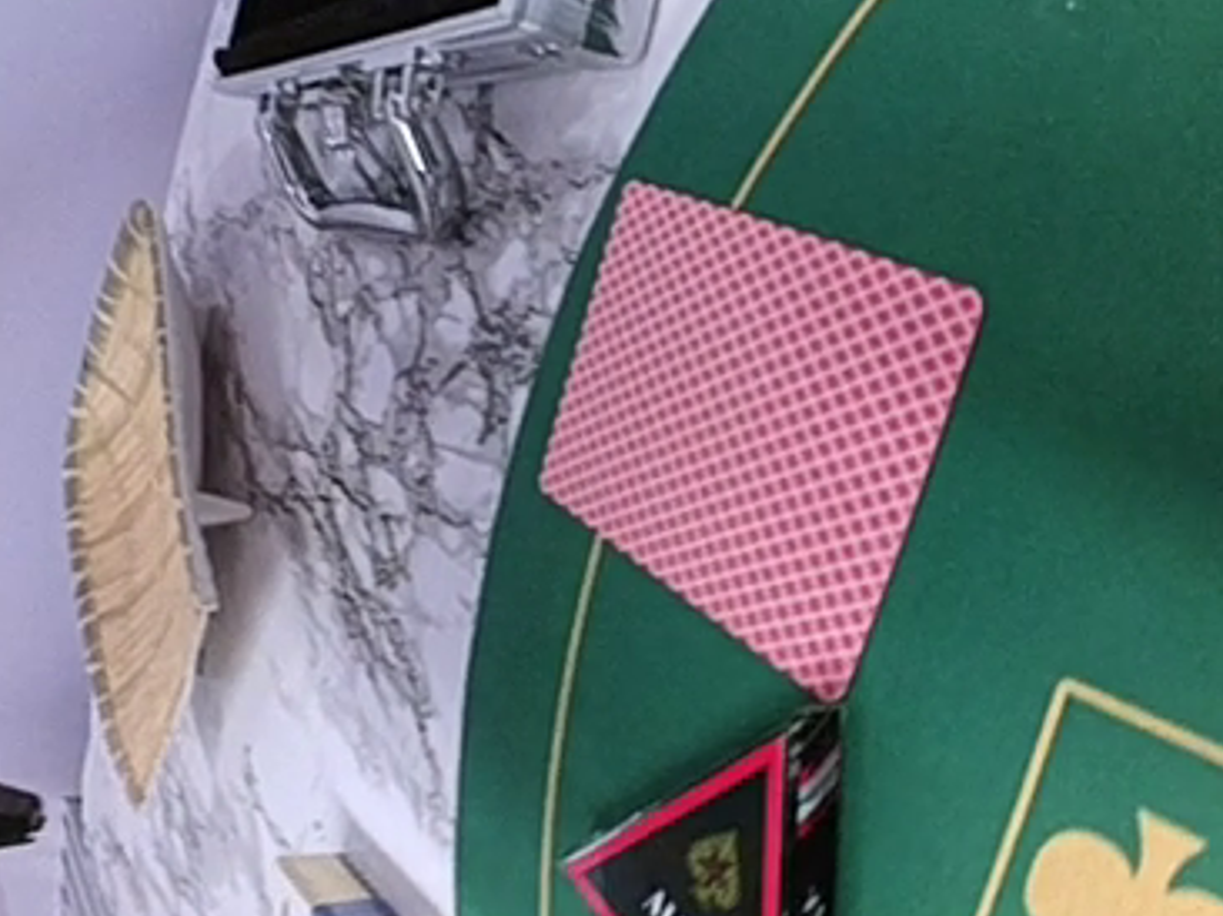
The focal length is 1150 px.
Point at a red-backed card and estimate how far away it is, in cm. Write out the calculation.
Position in the image: (766, 376)
Endpoints: (689, 596), (809, 235)
Apparent size = sqrt((809 - 689)^2 + (596 - 235)^2) = 380 px
Actual size: about 6.2 cm
Depth = focal length * actual size / apparent size = 1150 * 6.2 / 380 = 18.8 cm
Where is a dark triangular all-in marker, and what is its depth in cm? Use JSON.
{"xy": [713, 887], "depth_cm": 16.8}
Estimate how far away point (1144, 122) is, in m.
0.14
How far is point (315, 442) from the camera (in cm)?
32.4
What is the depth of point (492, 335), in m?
0.25
